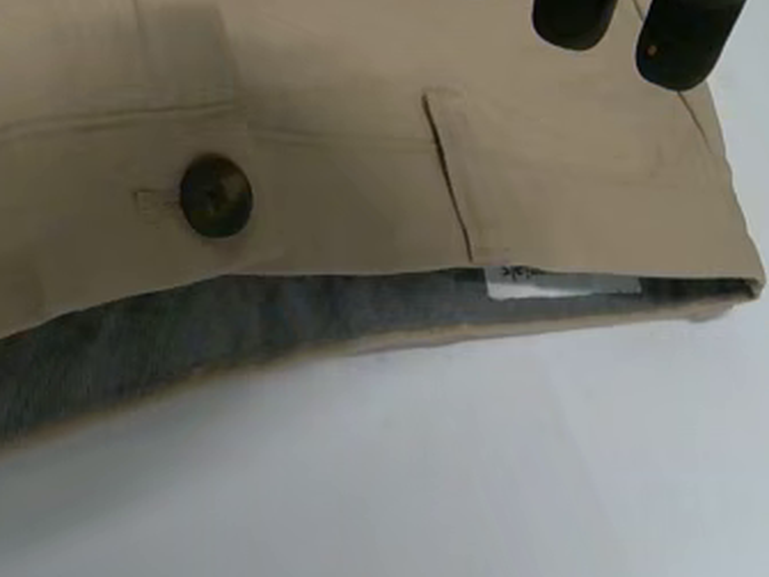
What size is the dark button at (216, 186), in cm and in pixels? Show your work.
Physical span ~ 1.8 cm
Edge pixels: (216, 156), (216, 236)
Apparent span = 236 - 156 = 80 px
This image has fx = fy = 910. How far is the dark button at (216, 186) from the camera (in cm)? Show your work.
Depth = focal length * physical span / apparent span = 910 * 1.8 / 80 = 20.5 cm
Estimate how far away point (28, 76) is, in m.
0.187
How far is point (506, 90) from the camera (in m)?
0.285
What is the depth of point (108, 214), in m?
0.185
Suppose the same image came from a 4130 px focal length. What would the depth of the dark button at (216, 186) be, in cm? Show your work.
Depth = focal length * physical span / apparent span = 4130 * 1.8 / 80 = 92.9 cm
